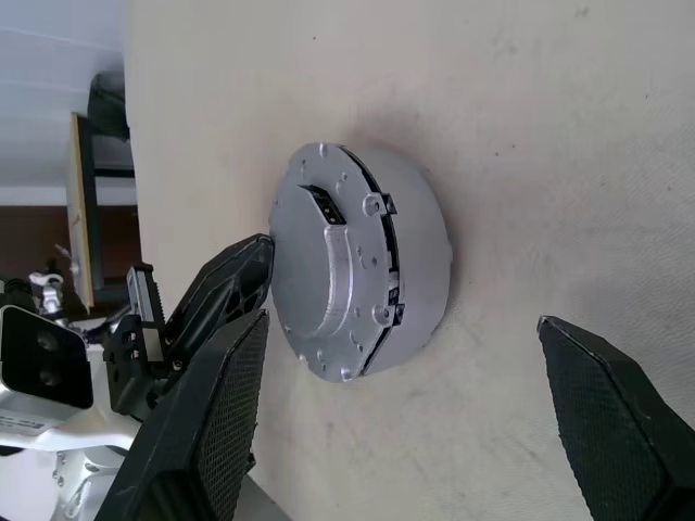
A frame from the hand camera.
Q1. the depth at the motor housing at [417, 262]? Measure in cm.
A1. 13.5 centimetres

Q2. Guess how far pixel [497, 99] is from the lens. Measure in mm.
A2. 134 millimetres

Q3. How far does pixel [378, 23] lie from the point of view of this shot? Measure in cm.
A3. 17.6 centimetres

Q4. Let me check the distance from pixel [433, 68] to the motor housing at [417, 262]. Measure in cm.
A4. 7.4 centimetres

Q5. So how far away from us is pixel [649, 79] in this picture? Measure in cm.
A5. 10.2 centimetres

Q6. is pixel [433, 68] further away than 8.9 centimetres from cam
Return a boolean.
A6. true

